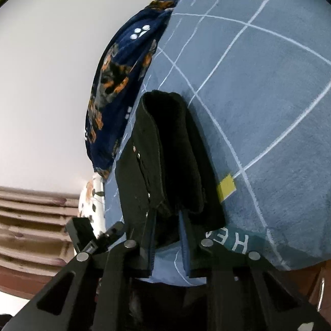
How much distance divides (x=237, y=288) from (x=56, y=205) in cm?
145.7

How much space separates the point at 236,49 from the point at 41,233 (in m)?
1.460

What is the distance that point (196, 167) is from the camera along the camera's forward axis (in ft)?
0.469

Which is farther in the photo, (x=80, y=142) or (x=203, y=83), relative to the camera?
(x=80, y=142)

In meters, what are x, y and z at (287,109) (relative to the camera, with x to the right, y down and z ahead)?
(0.093, -0.044, 0.088)

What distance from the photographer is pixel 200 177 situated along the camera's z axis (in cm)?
14.8

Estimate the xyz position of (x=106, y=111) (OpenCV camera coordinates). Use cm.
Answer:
(-20.7, -19.1, 50.3)

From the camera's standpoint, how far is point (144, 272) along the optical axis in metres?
0.063

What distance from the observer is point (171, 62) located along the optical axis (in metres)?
0.278

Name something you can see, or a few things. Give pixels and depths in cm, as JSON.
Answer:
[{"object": "black pants", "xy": [174, 158], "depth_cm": 15.9}]

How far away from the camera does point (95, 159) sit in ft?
2.310

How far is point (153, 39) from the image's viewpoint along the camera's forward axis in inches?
14.42

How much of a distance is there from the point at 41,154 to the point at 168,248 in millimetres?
1018

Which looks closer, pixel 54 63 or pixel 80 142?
pixel 54 63

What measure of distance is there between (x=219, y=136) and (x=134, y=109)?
1.263 feet

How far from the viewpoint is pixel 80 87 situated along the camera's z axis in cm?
56.1

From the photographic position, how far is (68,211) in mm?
1100
